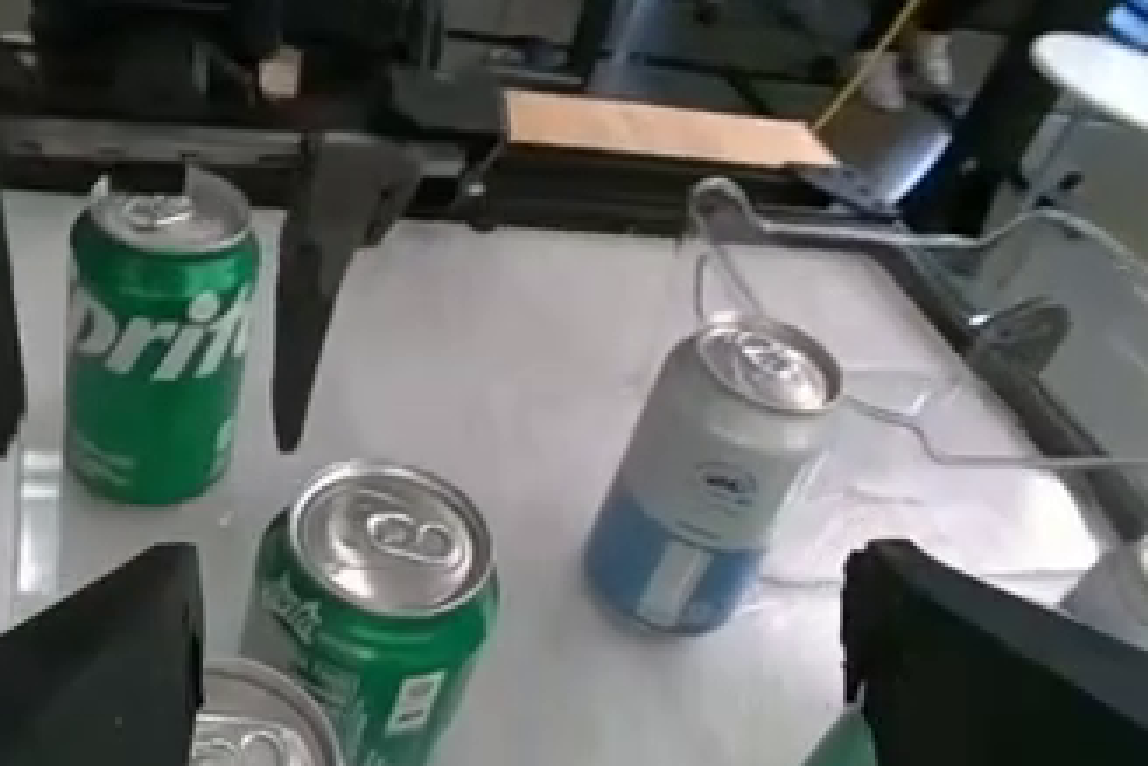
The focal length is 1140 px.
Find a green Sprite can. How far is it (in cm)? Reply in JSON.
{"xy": [155, 337], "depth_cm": 38.4}
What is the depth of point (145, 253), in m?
0.372
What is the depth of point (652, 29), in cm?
324.6
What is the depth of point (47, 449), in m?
0.456
